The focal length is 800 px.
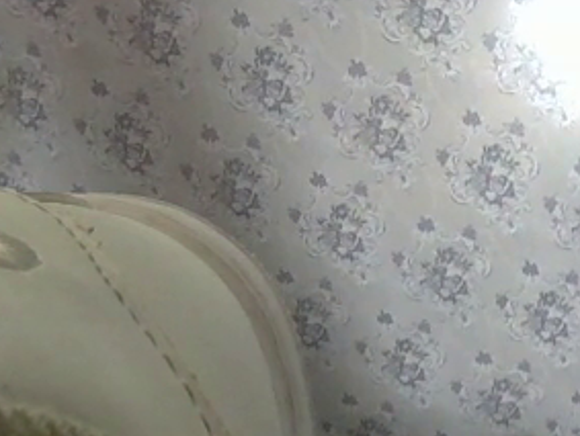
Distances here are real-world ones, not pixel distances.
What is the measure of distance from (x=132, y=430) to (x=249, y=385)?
0.105 ft

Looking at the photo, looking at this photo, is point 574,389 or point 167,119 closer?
point 167,119

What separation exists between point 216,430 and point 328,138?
1.702ft

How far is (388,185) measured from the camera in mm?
597

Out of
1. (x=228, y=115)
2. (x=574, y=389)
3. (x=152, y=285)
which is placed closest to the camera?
(x=152, y=285)

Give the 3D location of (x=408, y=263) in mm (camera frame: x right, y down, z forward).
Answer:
(90, 35, 623)

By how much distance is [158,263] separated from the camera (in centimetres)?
8.7

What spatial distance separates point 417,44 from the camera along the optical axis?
553 millimetres

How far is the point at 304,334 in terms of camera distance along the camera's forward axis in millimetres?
658

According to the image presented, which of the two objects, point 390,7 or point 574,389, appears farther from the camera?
point 574,389

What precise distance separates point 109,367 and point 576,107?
0.550 meters

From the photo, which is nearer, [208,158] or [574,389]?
[208,158]

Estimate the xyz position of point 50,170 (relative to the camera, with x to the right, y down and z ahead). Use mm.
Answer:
(-187, -37, 611)

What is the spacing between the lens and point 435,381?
2.192 feet

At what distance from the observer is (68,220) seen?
0.081 meters

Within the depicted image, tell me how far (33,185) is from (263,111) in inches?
7.57

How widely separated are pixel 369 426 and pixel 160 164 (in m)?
0.290

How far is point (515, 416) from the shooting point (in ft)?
2.222

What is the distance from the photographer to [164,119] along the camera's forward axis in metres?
0.587

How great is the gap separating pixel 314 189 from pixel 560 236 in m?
0.184

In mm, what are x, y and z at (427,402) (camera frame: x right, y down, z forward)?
(114, 155, 678)

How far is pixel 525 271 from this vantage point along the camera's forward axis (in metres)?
0.619

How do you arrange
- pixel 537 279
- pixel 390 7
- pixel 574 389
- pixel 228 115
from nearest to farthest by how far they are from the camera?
pixel 390 7, pixel 228 115, pixel 537 279, pixel 574 389
